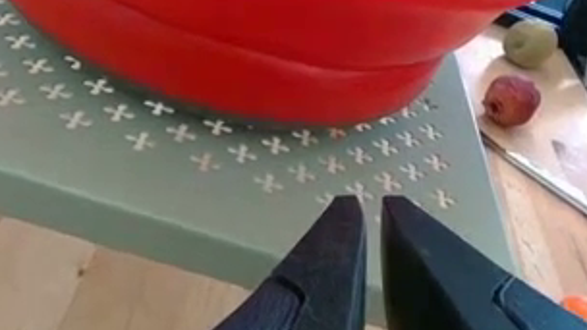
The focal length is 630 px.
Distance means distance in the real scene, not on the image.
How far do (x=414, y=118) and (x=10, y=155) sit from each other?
12.2cm

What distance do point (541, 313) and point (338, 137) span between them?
4.71 inches

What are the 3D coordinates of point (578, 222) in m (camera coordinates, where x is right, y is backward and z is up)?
(0.222, -0.485, -0.045)

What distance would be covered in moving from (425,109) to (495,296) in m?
0.145

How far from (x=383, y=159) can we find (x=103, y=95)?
0.079 meters

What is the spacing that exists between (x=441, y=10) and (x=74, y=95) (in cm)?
9.1

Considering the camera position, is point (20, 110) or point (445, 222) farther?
point (445, 222)

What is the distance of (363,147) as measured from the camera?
0.181 m

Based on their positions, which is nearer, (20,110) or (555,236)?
(20,110)

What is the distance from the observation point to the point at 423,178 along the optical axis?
0.178 m

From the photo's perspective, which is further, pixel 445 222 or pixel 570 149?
pixel 570 149

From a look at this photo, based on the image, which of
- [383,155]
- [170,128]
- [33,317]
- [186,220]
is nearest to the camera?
[186,220]

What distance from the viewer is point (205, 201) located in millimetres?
143

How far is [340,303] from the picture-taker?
0.069 m

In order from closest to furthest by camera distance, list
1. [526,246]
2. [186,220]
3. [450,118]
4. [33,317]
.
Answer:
[186,220]
[450,118]
[33,317]
[526,246]

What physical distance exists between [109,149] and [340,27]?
2.38 inches

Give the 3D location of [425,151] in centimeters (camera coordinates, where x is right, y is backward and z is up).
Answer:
(4.0, -19.0, 0.4)

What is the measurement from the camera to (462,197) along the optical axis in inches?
6.98

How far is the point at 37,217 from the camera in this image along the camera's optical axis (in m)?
0.134

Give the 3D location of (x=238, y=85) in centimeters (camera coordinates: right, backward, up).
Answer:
(-1.3, -14.5, 1.9)

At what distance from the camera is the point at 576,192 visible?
50.8cm

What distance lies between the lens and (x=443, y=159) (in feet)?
0.623

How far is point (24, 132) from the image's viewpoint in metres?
0.140
